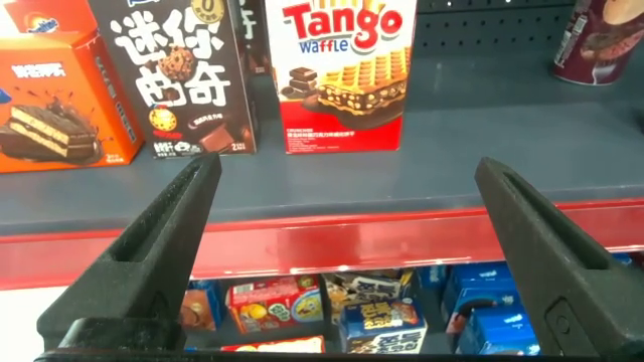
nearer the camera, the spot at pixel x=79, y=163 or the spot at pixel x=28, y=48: The spot at pixel x=28, y=48
